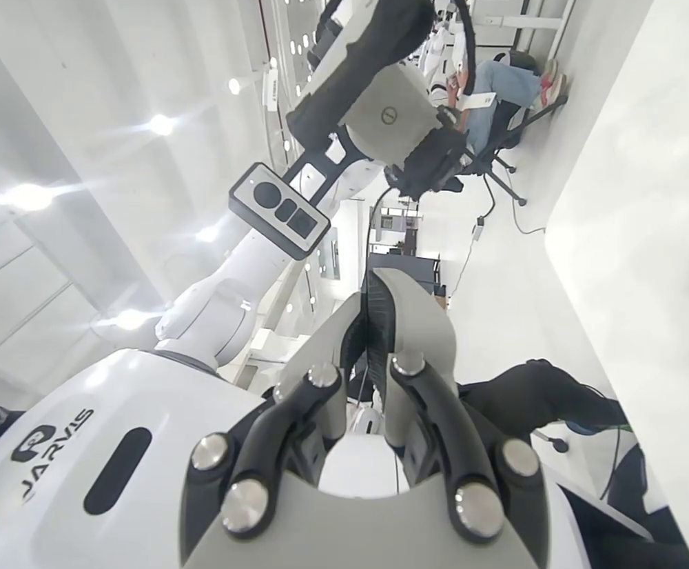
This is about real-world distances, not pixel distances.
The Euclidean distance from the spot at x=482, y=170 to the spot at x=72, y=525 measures two hundred sixty-one centimetres.
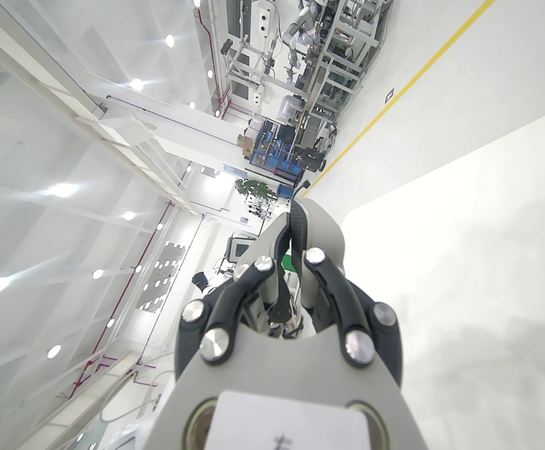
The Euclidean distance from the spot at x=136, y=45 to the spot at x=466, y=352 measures five hundred seventy-one centimetres.
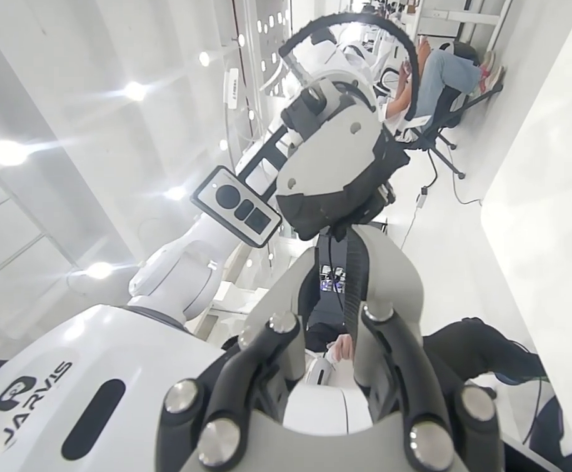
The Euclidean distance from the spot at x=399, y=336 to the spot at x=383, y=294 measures two centimetres.
